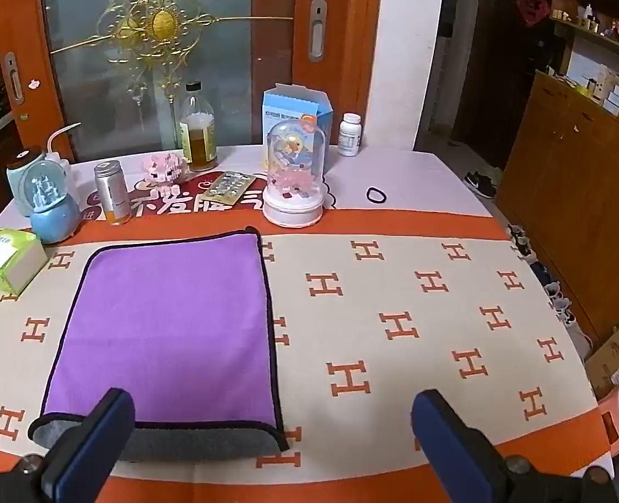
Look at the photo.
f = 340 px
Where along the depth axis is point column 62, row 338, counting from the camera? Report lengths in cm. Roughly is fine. That's 36 centimetres.
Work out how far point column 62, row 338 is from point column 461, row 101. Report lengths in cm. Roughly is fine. About 373 centimetres, straight-line.
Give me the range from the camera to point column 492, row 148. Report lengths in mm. I'd say 2737 millimetres.
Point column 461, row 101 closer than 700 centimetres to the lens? yes
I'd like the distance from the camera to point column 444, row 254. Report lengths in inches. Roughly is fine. I'd estimate 22 inches.
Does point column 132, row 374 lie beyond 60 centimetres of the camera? no
